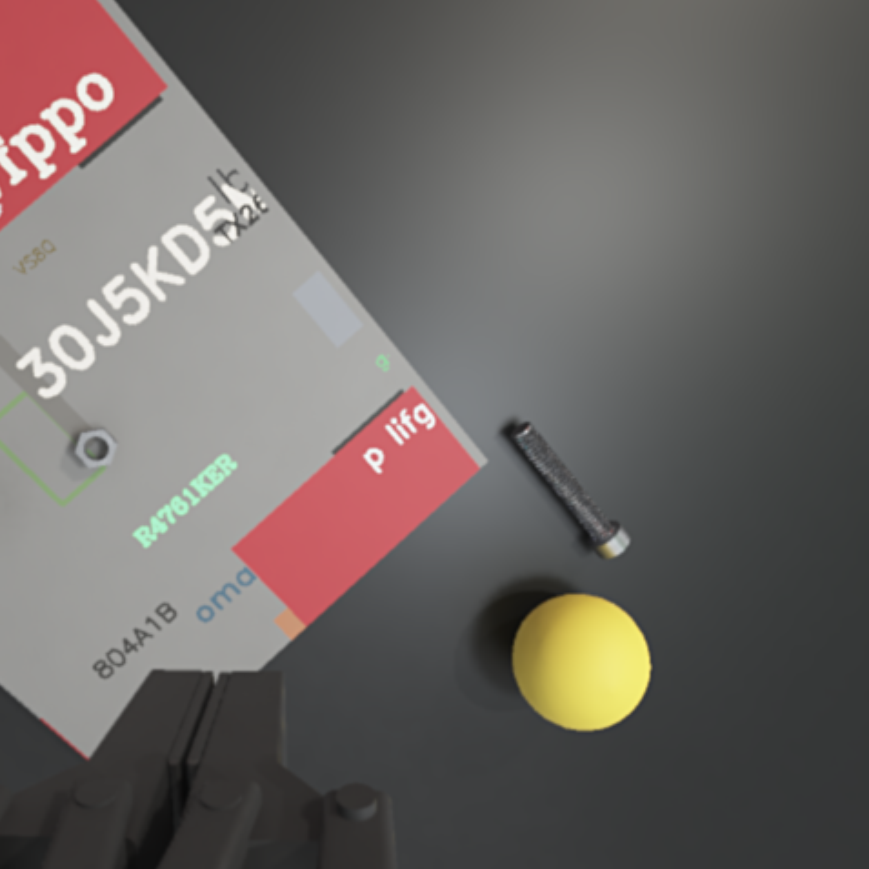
the bolt sideways distance from gripper: 0.088 metres to the right.
measured fingertip distance to the ball: 0.150 metres.
side shift to align with the book: 0.047 metres to the left.
gripper lateral delta to the nut: 0.054 metres to the left.
the point at (71, 168) horizontal offset from tool tip: 0.055 metres to the left.
the book offset above or below gripper aim (wrist camera): 0.052 metres up.
